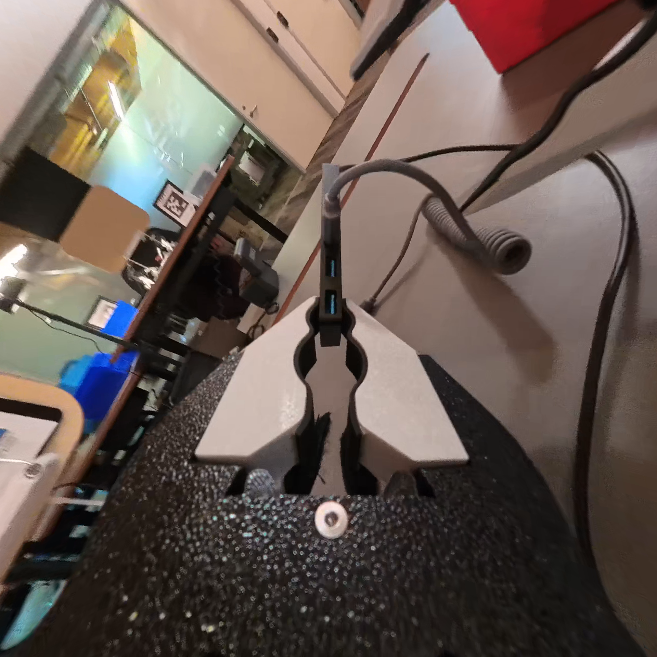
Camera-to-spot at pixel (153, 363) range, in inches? about 67.7 inches
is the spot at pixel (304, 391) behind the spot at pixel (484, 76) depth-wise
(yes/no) no
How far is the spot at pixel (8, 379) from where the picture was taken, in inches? about 11.0 inches
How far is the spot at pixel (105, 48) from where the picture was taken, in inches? about 107.3 inches
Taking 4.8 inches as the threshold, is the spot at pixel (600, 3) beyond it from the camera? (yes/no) yes
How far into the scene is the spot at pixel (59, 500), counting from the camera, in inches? about 11.0 inches
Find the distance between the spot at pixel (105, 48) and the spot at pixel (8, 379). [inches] about 164.6 inches
